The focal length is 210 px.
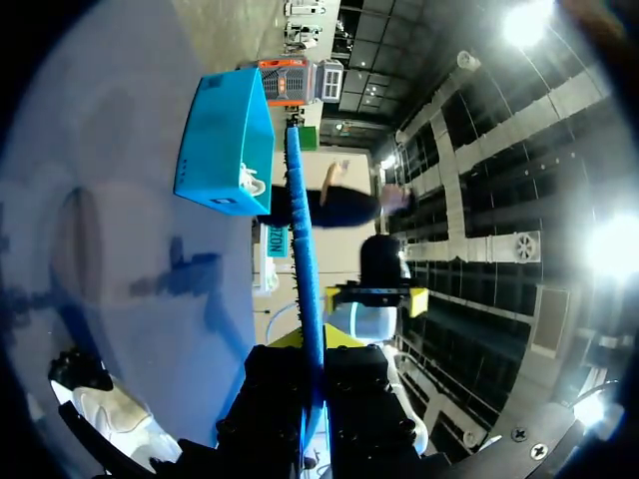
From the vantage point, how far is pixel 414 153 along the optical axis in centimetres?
625.2

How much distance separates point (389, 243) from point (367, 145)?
922.9 cm

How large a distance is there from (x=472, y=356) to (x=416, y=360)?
7.675 ft

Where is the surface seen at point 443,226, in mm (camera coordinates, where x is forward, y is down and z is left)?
(5377, -539, -3676)

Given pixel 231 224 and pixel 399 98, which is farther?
pixel 399 98

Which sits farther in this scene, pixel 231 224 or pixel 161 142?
pixel 231 224

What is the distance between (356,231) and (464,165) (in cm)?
437.5

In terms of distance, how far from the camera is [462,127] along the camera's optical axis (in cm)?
409.6

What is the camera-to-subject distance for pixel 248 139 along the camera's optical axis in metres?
0.658

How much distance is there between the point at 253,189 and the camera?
1.799 ft

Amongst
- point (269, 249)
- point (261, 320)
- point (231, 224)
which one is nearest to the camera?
point (231, 224)

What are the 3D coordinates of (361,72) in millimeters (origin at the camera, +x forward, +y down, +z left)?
(5123, -5665, -1447)

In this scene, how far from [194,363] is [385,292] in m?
0.433

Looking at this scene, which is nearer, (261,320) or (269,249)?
(269,249)

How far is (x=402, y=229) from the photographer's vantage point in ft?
23.426

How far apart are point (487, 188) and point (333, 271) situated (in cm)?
458.5

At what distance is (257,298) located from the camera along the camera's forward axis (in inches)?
82.02

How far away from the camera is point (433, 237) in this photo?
574.9 cm

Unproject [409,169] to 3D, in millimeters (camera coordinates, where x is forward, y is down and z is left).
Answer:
(6587, -2646, -3226)

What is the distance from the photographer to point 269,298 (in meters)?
2.110

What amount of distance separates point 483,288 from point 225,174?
576.8cm

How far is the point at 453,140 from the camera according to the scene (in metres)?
4.519

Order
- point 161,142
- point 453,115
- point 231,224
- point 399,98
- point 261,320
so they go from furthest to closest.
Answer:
point 399,98 → point 453,115 → point 261,320 → point 231,224 → point 161,142
